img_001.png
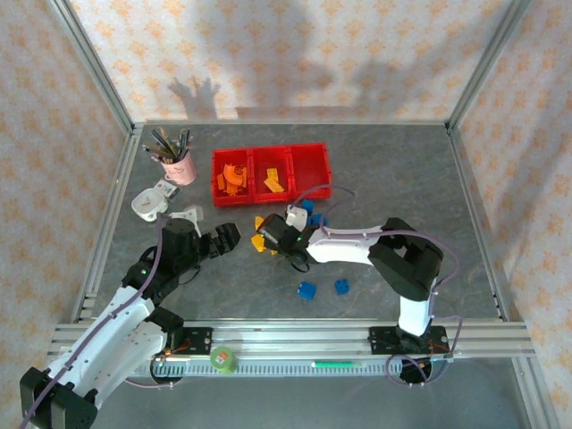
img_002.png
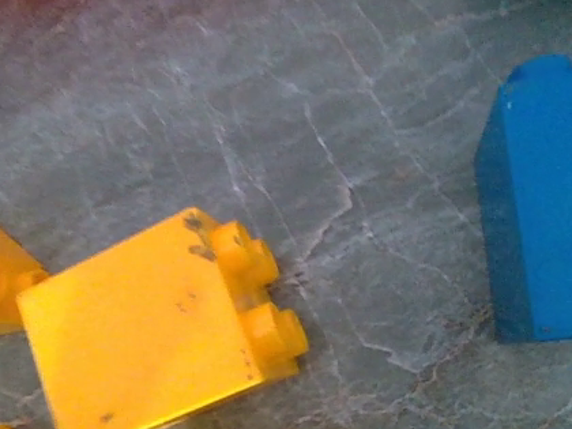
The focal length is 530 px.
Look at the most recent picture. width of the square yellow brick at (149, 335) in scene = 3 centimetres
